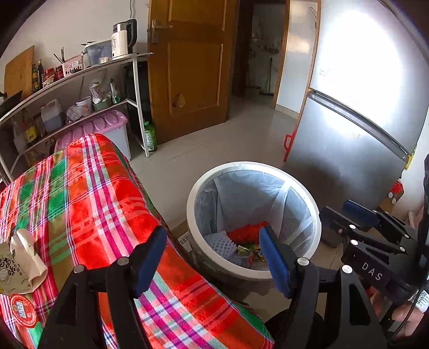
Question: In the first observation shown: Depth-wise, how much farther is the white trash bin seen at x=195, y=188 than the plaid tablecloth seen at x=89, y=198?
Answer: Close to 0.088 meters.

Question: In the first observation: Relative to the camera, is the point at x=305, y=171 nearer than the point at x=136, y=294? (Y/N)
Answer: N.

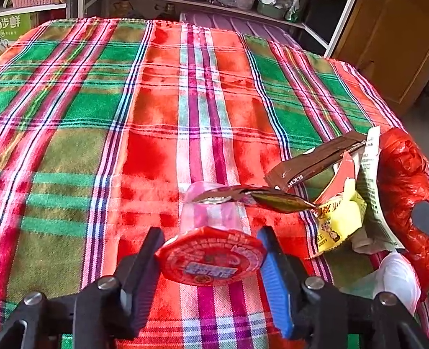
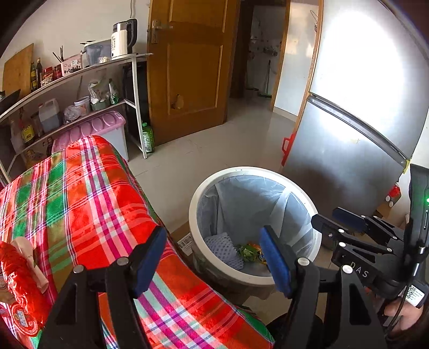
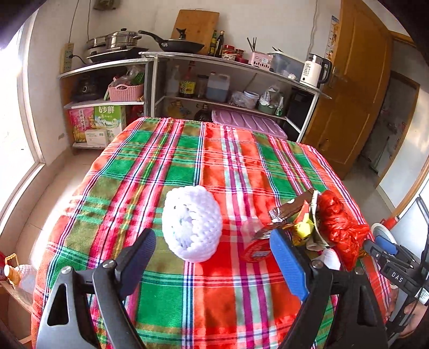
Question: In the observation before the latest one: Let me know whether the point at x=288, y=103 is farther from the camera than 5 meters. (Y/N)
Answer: N.

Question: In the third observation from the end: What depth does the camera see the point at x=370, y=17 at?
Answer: The point at x=370, y=17 sits about 0.881 meters away.

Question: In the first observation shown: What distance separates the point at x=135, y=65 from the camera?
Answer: Maybe 0.675 meters.

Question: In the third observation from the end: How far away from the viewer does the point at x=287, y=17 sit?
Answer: Approximately 1.053 meters.

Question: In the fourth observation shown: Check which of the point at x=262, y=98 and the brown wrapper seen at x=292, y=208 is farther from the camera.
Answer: It's the point at x=262, y=98.

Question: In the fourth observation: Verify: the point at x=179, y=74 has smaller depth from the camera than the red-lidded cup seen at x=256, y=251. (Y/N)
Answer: N.

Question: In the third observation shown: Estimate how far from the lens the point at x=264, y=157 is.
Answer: The camera is 1.282 meters from the point at x=264, y=157.

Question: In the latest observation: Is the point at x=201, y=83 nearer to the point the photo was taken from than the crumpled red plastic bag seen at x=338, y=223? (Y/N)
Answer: N.

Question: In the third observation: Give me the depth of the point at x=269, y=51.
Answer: Depth: 2.435 meters.

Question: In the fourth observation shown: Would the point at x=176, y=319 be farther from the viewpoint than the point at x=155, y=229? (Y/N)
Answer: N.

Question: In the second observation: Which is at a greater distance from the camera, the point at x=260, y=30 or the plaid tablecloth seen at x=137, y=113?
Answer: That would be the point at x=260, y=30.

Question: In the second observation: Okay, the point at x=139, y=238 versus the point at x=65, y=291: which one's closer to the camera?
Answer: The closer one is the point at x=65, y=291.

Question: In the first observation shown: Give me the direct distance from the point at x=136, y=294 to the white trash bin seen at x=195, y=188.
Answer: Around 0.236 meters.

